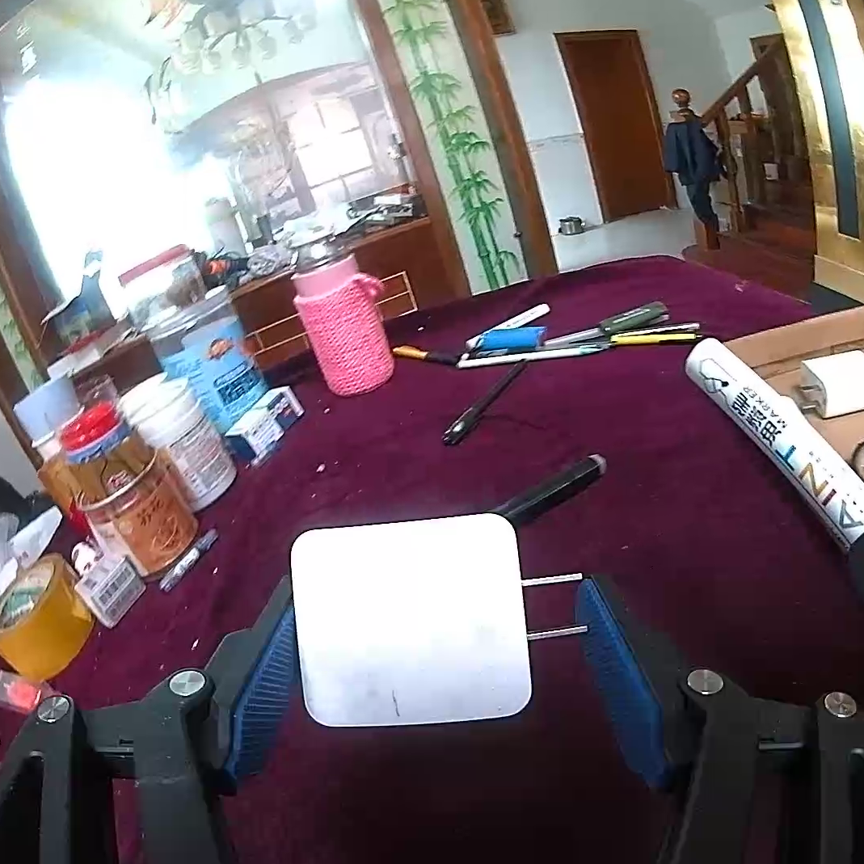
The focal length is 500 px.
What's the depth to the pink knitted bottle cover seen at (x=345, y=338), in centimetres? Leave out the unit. 49.1
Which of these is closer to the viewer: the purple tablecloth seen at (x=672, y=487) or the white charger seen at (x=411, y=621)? white charger
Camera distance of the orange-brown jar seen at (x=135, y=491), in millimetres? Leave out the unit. 321
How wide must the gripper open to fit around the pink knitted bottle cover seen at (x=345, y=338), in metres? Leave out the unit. 0.076
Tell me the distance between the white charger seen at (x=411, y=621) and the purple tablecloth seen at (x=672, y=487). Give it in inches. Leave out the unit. 9.3
